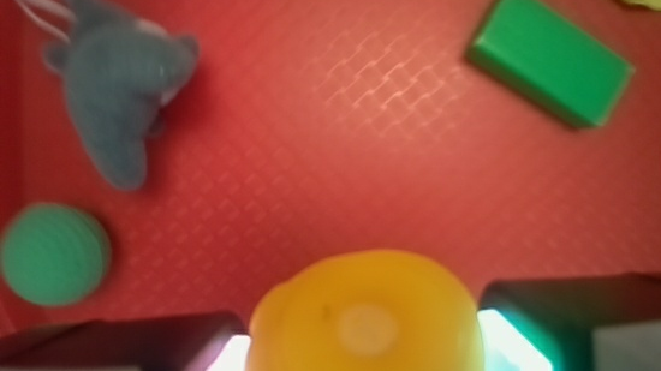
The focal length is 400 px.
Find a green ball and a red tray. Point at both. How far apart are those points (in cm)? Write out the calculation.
Green ball: pixel (54, 253), depth ≈ 15.1 cm
Red tray: pixel (334, 127), depth ≈ 16.8 cm
Difference across the image ≈ 12.3 cm
Depth difference = 16.8 - 15.1 = 1.7 cm
Distance = √(difference across the image² + depth difference²) = √(12.3² + 1.7²) = 12.4 cm
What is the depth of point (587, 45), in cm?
15.5
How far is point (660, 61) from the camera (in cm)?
17.0
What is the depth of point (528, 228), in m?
0.176
